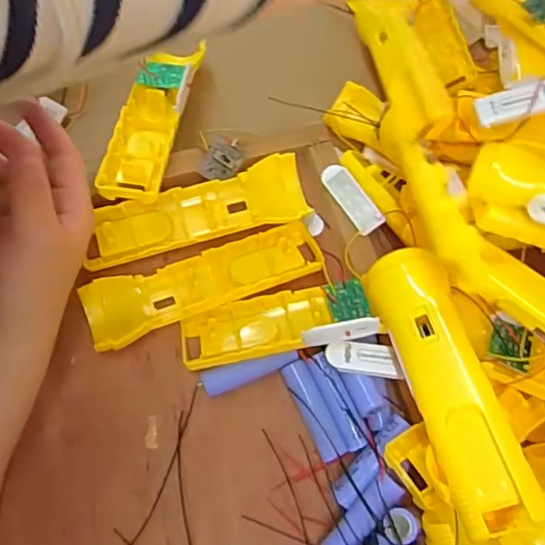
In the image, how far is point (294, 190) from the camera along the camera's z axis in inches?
16.19

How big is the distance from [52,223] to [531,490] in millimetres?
283

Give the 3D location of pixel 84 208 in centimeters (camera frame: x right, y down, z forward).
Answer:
(-11.7, -4.0, 35.1)

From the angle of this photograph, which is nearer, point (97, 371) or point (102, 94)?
point (97, 371)

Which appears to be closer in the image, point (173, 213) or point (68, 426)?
point (68, 426)

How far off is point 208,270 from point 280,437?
0.12 metres

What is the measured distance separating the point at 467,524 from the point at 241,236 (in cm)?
22.6

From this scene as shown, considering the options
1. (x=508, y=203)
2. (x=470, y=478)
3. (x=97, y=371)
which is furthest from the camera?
(x=97, y=371)

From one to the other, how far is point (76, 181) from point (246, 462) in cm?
21.0

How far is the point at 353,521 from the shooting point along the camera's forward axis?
34.3cm

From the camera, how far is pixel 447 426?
0.30 m

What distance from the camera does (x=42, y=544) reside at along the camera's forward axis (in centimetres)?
34.9

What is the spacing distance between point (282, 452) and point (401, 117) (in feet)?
0.80

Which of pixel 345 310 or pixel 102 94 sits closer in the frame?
pixel 345 310

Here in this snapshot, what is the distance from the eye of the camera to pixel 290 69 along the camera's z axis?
0.56 m

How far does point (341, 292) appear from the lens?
15.00 inches

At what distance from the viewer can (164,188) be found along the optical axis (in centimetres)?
41.0

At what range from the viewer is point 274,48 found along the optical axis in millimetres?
552

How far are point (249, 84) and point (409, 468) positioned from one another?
396 millimetres

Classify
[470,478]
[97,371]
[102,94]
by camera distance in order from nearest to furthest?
[470,478] < [97,371] < [102,94]

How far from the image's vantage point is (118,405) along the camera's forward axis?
37.8 cm

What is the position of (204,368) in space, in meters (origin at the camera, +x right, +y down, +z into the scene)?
(-0.044, 0.062, 0.372)

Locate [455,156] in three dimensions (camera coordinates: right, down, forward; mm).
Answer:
(120, -76, 369)
